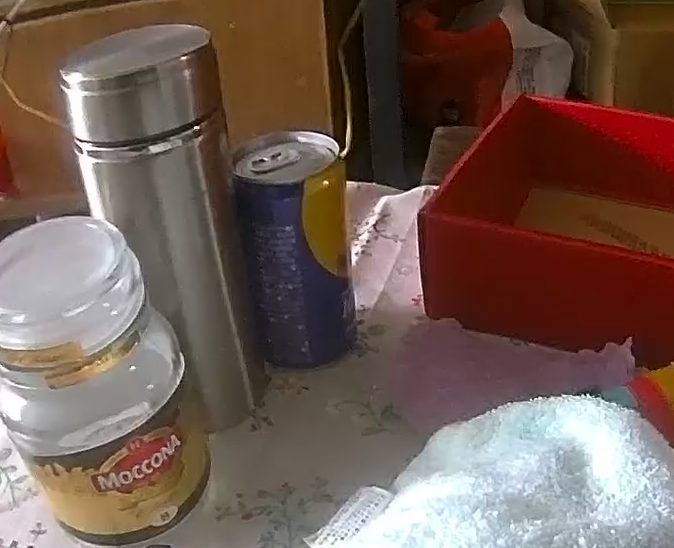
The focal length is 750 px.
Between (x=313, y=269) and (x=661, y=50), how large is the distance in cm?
60.7

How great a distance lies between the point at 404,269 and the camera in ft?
1.482

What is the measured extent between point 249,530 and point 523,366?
0.506 feet

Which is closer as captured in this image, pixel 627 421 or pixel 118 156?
pixel 627 421

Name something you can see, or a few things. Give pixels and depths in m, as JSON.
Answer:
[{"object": "coffee jar", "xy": [93, 392], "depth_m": 0.250}, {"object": "pale blue fluffy towel", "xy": [513, 524], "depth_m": 0.184}, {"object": "steel flask", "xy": [163, 213], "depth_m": 0.289}, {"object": "blue can", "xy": [292, 245], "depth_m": 0.338}, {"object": "pink cloth", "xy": [492, 364], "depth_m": 0.359}]

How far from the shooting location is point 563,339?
37.3 cm

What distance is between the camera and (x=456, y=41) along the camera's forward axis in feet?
2.414

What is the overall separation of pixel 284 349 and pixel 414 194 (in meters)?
0.195

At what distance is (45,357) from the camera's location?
0.238m

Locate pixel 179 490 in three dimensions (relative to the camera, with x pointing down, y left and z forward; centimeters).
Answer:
(8.6, 6.5, 29.0)

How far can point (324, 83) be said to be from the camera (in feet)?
2.473

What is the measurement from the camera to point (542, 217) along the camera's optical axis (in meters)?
0.483

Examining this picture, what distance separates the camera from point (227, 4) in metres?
0.726

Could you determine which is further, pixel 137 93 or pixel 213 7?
pixel 213 7

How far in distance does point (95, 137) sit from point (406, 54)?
550 mm

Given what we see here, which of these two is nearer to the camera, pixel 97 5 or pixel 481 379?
pixel 481 379

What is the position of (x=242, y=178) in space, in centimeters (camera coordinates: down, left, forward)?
(-4.3, 4.2, 33.2)

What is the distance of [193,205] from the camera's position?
294mm
